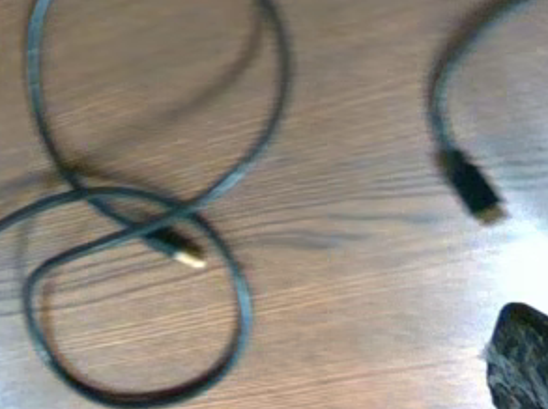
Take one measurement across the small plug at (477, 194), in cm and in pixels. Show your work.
Physical size ≈ 4.1 cm
Opposite edges: (447, 150), (496, 221)
Size in pixels = √((496 − 447)² + (221 − 150)²) = 86 px
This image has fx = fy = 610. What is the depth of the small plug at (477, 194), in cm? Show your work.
Depth = focal length × physical size / size in pixels = 610 × 4.1 / 86 = 29.1 cm
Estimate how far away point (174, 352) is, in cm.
33.5
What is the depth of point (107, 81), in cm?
31.0
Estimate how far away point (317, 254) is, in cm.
30.6
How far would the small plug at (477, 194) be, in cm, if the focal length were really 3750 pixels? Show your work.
Depth = focal length × physical size / size in pixels = 3750 × 4.1 / 86 = 178.8 cm
